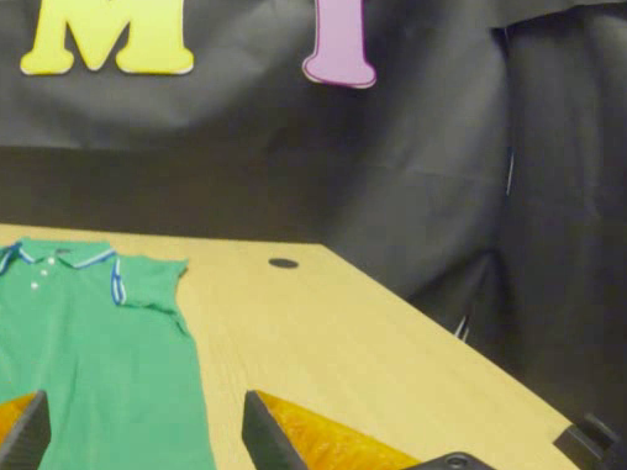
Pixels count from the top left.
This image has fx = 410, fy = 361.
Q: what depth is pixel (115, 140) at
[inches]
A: 25.1 inches
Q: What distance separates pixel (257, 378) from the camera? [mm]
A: 356 millimeters
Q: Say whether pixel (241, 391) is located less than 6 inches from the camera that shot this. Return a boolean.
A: False
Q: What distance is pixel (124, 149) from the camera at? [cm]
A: 64.9 centimeters
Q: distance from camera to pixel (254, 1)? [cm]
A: 66.3 centimeters
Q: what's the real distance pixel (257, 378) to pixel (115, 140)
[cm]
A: 55.1 centimeters
